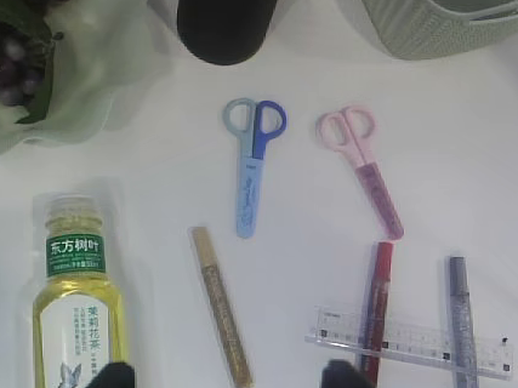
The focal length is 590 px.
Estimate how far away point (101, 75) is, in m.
0.49
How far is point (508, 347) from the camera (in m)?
0.49
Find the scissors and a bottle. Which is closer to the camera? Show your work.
Scissors: pixel (254, 138), depth: about 49.9 cm
Bottle: pixel (78, 308), depth: about 39.4 cm
Comparison: 39.4 < 49.9
Closer to the camera: bottle
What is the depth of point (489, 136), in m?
0.53
